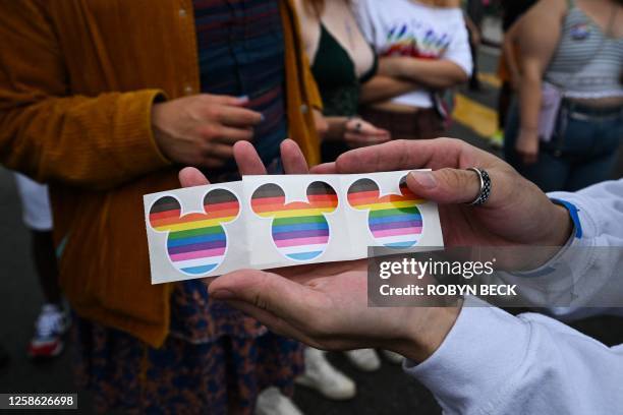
the white sneaker at (325, 377), width
[m] Format: JSON Answer: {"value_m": 0.09}
Give your best guess for how wide the red sneaker at (48, 333) is. [m] Format: JSON Answer: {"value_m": 0.10}
At what distance from the camera does the white sneaker at (325, 377) appear (m)? Format: JSON Answer: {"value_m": 1.88}
How far is the red sneaker at (48, 333) from where the picture was taken (m)? Format: JSON Answer: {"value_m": 2.01}
